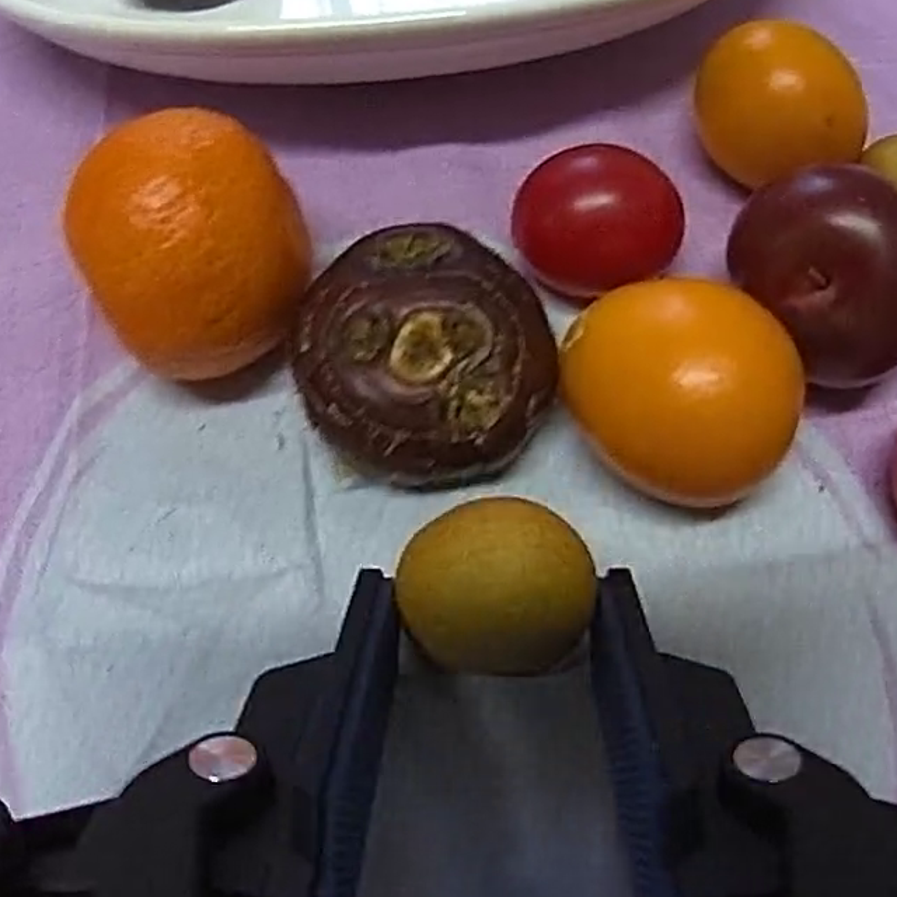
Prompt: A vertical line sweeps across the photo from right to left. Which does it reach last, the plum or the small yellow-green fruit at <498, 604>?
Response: the small yellow-green fruit

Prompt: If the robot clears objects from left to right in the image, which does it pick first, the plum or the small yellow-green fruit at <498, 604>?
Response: the small yellow-green fruit

